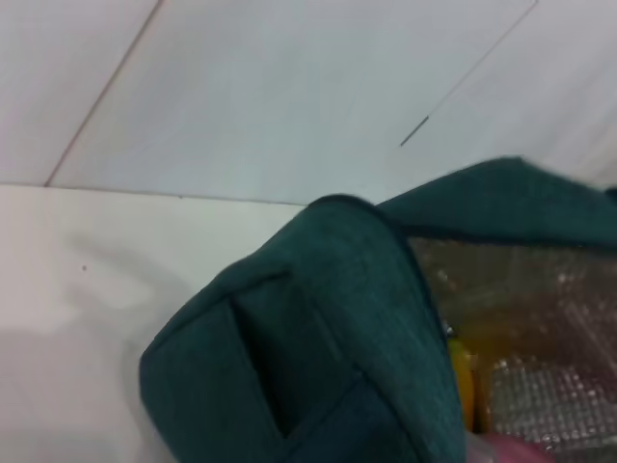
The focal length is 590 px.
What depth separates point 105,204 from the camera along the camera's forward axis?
41.9 centimetres

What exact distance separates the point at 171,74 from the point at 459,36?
29.0cm

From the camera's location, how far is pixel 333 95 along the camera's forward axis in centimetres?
49.6

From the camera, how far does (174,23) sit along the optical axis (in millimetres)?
341

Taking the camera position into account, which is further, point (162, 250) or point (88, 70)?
point (162, 250)

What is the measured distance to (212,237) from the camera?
0.481 m

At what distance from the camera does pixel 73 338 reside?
1.064 feet

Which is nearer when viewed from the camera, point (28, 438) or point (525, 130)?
point (28, 438)

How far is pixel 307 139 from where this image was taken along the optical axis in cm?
53.0

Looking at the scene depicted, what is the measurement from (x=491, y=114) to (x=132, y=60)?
514mm

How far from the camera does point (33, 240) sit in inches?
13.87

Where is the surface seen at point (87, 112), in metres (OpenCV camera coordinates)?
(-0.130, -0.074, 0.358)

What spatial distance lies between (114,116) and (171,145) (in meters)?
0.061

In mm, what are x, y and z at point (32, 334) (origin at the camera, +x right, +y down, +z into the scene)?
(-140, 52, 308)

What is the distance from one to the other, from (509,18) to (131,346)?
454 millimetres

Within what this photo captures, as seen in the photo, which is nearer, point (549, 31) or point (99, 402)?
point (99, 402)

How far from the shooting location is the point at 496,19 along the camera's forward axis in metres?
0.548

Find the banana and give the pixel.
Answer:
(463,381)
